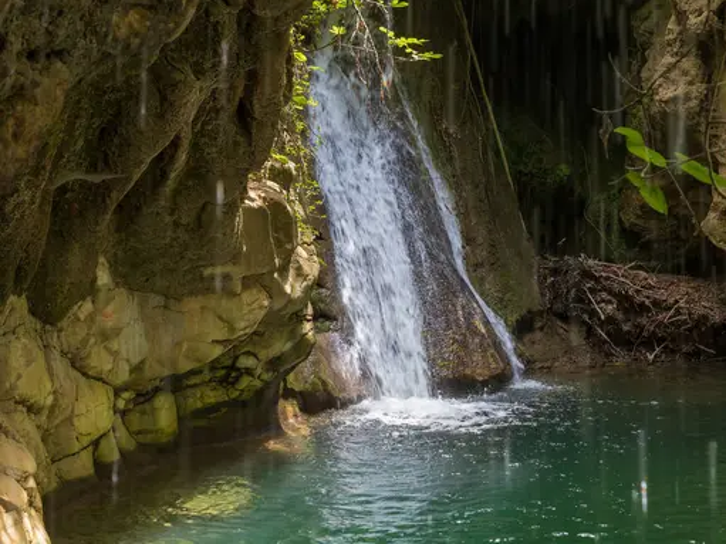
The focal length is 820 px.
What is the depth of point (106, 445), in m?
5.555
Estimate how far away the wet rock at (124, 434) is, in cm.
591.0
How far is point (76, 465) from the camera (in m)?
5.180
